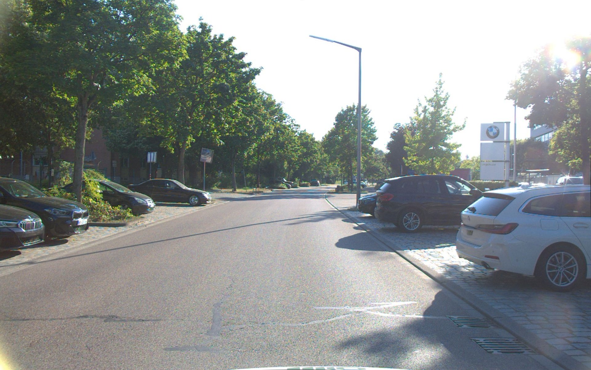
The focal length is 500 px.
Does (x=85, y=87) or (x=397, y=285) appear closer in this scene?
(x=397, y=285)

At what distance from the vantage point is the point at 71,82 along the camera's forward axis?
16.9 m

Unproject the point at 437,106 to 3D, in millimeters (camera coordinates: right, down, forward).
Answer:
(10806, -5643, 39077)

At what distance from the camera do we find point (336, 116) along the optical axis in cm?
6407

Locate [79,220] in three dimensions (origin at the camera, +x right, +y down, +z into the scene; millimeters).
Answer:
(-5596, 927, 12611)

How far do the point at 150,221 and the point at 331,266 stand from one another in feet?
37.7

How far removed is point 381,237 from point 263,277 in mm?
6162

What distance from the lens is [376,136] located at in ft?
206

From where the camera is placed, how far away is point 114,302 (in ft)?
21.5

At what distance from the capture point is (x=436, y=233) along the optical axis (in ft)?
46.4

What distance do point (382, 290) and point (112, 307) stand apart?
3.68 meters

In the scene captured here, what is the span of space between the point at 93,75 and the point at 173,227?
592 cm

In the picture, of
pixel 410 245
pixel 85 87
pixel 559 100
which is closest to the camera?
pixel 410 245

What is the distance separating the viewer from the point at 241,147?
55.9 meters

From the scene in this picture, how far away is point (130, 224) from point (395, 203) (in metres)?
9.01

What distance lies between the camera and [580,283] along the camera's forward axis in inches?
276

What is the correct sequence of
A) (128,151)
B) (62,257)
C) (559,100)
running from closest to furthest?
(62,257) < (559,100) < (128,151)

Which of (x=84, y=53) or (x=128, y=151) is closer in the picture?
(x=84, y=53)

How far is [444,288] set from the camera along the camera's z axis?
736 centimetres

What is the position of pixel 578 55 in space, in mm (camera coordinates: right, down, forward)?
(9654, -4176, 17233)

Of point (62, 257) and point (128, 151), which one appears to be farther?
point (128, 151)

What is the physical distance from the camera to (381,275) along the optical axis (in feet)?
27.1

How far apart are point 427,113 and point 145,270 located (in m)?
35.1
